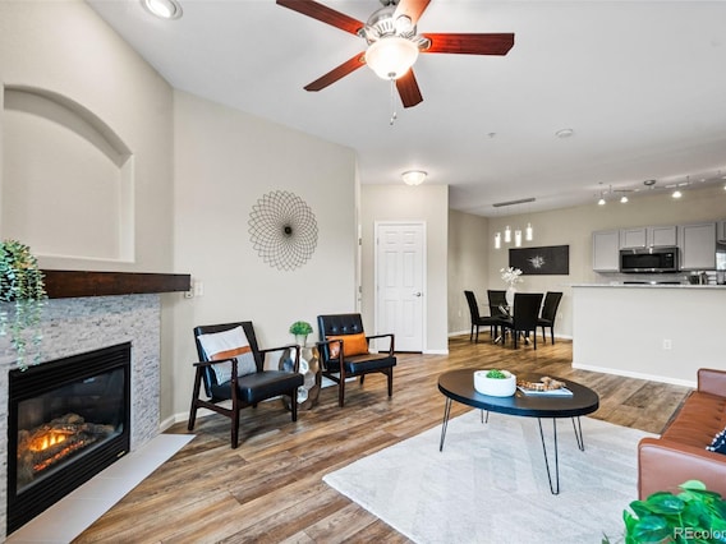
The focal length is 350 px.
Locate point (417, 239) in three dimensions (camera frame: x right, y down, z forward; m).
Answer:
(0.88, -0.53, 5.84)

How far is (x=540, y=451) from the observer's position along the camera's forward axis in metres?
2.49

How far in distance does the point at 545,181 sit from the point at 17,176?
6233 mm

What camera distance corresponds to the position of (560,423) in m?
3.04

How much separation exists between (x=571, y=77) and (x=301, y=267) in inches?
114

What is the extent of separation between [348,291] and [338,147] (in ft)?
5.65

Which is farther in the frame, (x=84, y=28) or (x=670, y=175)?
(x=670, y=175)

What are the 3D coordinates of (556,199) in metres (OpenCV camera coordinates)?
(3.72, -1.40, 7.00)

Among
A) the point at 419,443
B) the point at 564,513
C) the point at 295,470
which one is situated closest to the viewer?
the point at 564,513

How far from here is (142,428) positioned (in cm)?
243

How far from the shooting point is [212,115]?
3121mm

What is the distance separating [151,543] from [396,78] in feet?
8.61

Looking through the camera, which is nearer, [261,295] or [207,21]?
[207,21]

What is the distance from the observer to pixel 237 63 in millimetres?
2565

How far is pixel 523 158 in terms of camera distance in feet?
15.4

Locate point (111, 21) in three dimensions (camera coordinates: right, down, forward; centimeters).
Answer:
(-157, -157, 213)

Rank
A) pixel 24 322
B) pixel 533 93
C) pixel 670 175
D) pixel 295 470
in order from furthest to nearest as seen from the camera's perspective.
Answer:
pixel 670 175
pixel 533 93
pixel 295 470
pixel 24 322

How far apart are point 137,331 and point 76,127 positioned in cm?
135

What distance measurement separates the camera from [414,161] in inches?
187

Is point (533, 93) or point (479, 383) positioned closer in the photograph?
point (479, 383)

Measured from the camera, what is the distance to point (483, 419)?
305cm

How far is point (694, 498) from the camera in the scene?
1.01 meters

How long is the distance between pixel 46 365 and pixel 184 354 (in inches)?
46.9
